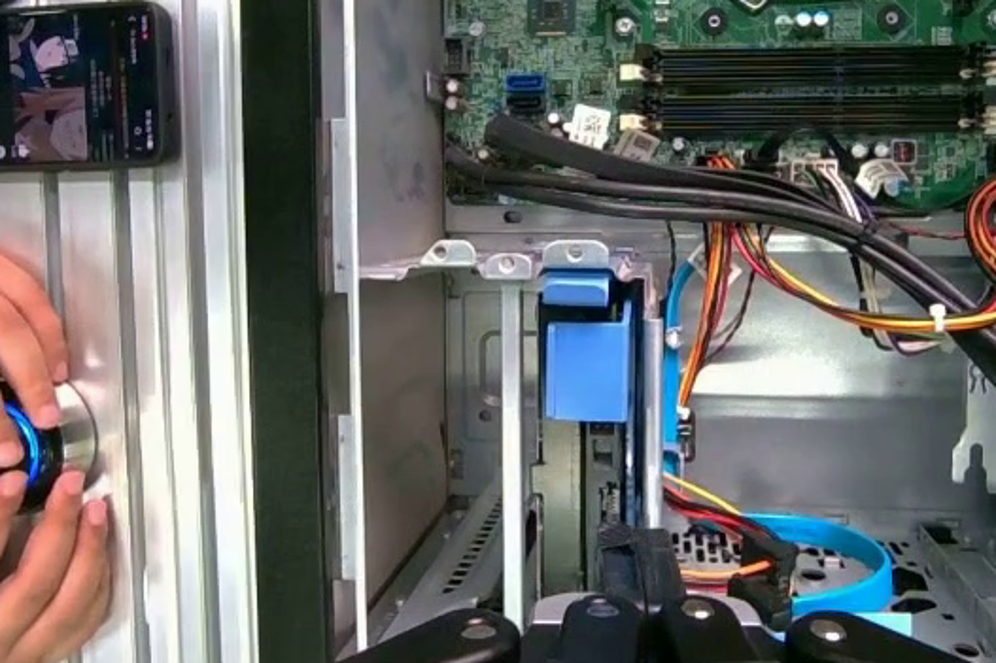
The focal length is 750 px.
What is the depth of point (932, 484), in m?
0.345
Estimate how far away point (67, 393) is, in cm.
38.8
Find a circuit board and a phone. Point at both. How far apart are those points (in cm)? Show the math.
Circuit board: pixel (524, 16), depth: about 33.5 cm
Phone: pixel (80, 74), depth: about 36.4 cm
Offset in the image plane: about 22.3 cm
Depth offset = 36.4 - 33.5 = 2.9 cm
Total distance = sqrt(offset in the image plane^2 + depth offset^2) = sqrt(22.3^2 + 2.9^2) = 22.5 cm
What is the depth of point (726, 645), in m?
0.104
